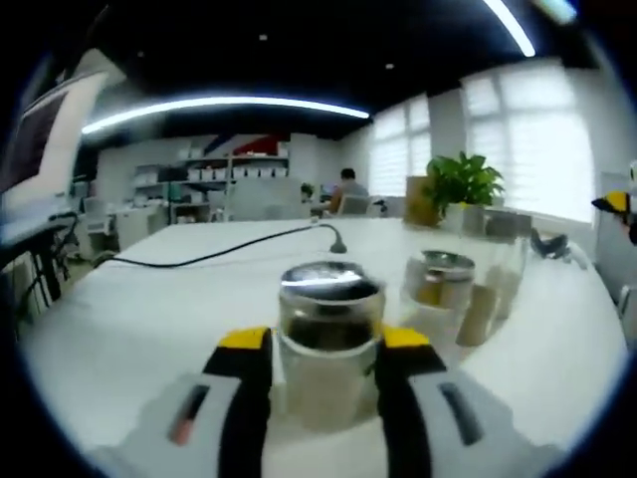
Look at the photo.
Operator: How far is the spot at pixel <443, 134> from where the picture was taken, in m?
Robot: 2.384
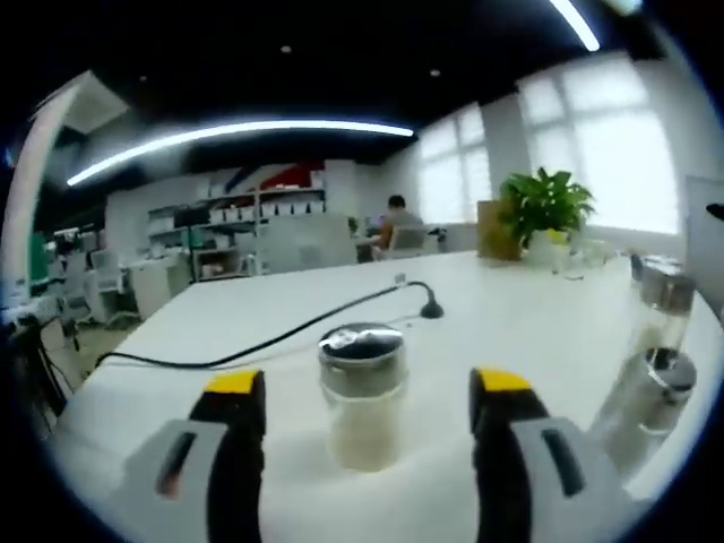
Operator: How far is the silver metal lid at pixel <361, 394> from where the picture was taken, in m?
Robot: 0.097
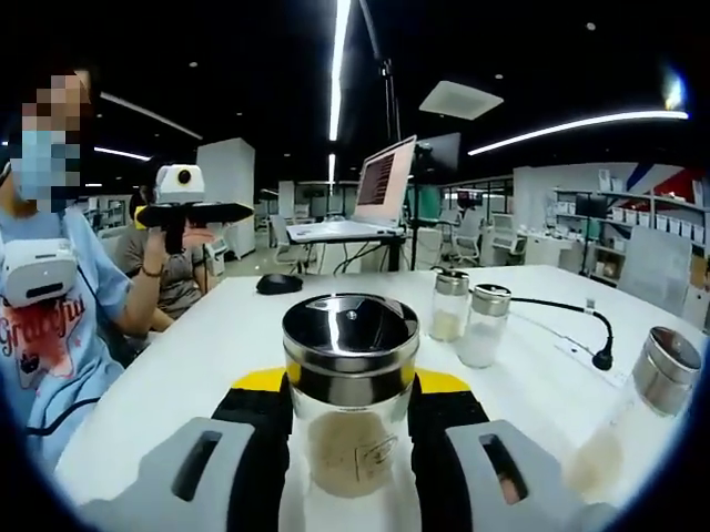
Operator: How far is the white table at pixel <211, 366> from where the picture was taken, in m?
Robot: 0.216
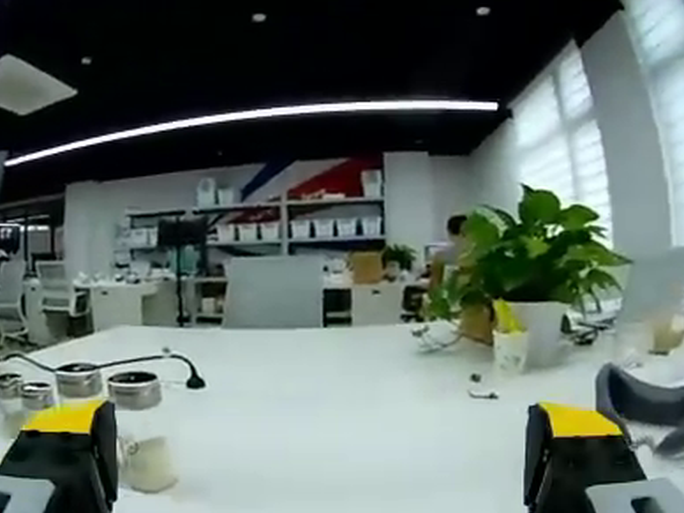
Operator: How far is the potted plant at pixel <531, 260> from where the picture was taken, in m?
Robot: 0.651
